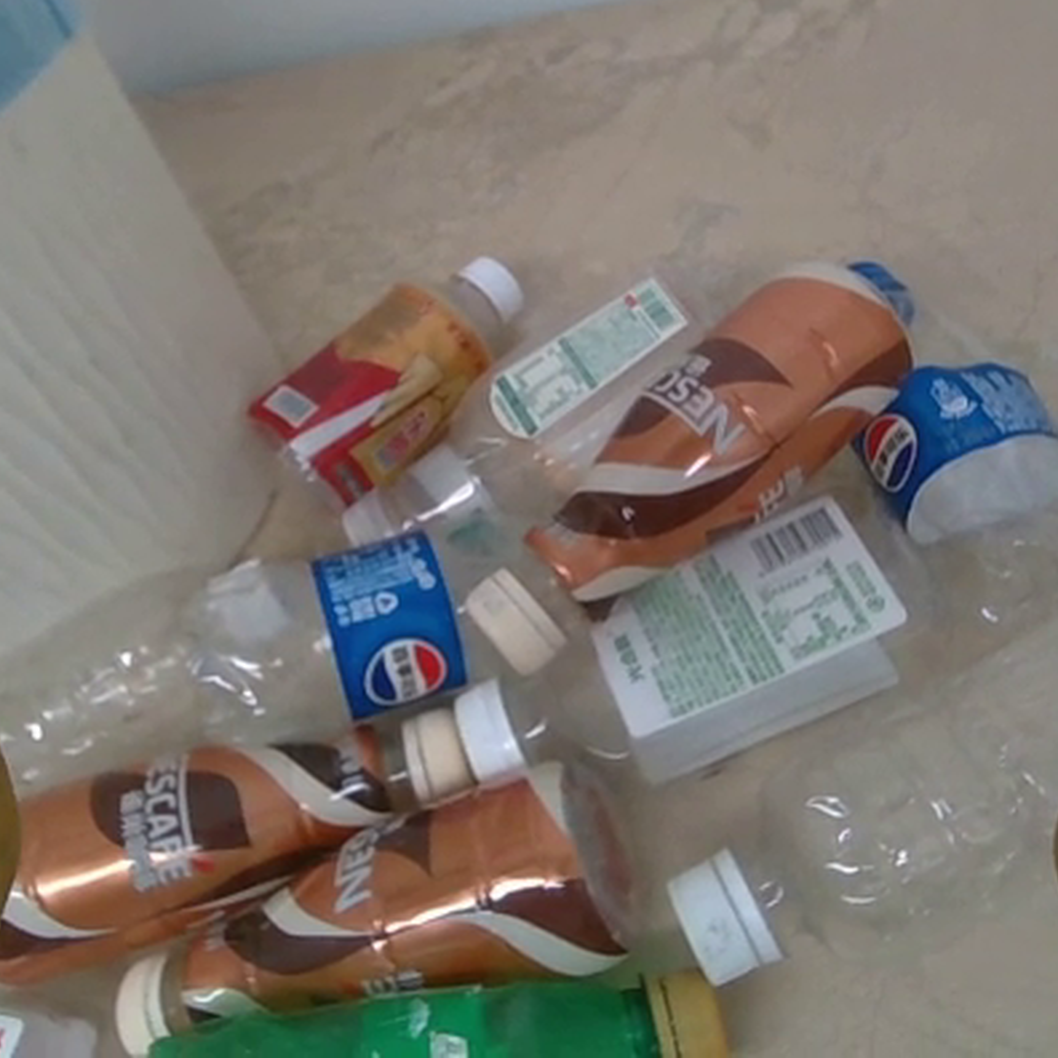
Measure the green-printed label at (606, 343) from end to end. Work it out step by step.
Actual size ≈ 7.6 cm
Opposite edges: (499, 415), (672, 300)
Size in pixels = √((672 - 499)² + (415 - 300)²) = 208 px
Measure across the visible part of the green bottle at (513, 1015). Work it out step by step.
Actual size ≈ 13.9 cm
Opposite edges: (241, 1015), (720, 1015)
Size in pixels = 720 - 241 = 479 px
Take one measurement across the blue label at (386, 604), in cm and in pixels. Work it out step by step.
Actual size ≈ 5.3 cm
Opposite edges: (371, 547), (412, 702)
Size in pixels = √((412 - 371)² + (702 - 547)²) = 160 px
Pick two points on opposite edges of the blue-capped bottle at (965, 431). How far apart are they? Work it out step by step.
Actual size ≈ 6.4 cm
Opposite edges: (878, 491), (1033, 385)
Size in pixels = √((1033 - 878)² + (491 - 385)²) = 188 px
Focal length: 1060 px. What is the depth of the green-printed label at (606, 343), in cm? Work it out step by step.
Distance from the camera = focal length × actual size / size in pixels = 1060 × 7.6 / 208 = 38.7 cm
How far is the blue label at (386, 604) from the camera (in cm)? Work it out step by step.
Distance from the camera = focal length × actual size / size in pixels = 1060 × 5.3 / 160 = 35.1 cm
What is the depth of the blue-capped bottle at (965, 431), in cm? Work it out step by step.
Distance from the camera = focal length × actual size / size in pixels = 1060 × 6.4 / 188 = 36.1 cm
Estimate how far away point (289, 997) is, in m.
0.30
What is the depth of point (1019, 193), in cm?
46.0
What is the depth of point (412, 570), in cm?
35.3
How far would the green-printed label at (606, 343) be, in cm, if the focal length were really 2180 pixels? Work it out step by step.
Distance from the camera = focal length × actual size / size in pixels = 2180 × 7.6 / 208 = 79.7 cm
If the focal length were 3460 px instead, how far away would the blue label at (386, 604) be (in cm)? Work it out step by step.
Distance from the camera = focal length × actual size / size in pixels = 3460 × 5.3 / 160 = 114.6 cm
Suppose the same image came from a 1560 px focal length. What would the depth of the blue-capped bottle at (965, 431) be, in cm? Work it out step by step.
Distance from the camera = focal length × actual size / size in pixels = 1560 × 6.4 / 188 = 53.1 cm
